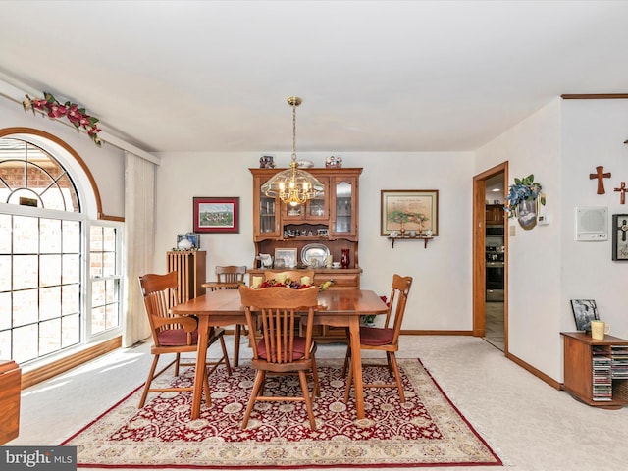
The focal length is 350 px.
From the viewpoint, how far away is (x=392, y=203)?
15.7ft

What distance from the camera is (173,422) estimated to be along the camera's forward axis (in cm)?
242

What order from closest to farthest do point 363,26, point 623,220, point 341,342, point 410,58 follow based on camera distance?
point 363,26 < point 410,58 < point 623,220 < point 341,342

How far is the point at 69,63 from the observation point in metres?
2.44

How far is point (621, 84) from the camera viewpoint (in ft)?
9.05

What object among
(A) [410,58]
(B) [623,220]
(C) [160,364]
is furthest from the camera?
(C) [160,364]

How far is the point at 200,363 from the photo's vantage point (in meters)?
2.48

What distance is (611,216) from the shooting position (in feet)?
9.75

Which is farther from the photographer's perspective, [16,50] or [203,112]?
[203,112]

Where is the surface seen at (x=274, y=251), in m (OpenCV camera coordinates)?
(-0.54, 0.22, 4.81)

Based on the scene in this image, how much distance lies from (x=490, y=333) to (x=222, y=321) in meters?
3.98

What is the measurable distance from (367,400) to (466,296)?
2647mm

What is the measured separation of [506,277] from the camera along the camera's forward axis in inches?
154

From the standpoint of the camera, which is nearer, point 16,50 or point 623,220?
point 16,50

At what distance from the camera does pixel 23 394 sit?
2.82 meters

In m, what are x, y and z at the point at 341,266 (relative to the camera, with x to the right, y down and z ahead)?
(0.37, 0.40, 4.60)

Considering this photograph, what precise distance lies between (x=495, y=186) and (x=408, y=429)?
20.1 ft

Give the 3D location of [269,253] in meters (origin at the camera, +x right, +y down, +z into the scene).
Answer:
(-0.61, 0.25, 4.81)

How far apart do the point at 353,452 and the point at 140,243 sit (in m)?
3.60

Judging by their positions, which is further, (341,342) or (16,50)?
(341,342)

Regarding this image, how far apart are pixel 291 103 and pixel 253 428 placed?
2.53 metres

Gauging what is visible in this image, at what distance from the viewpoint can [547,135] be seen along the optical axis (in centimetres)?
317

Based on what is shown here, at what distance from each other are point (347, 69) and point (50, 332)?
3629 mm
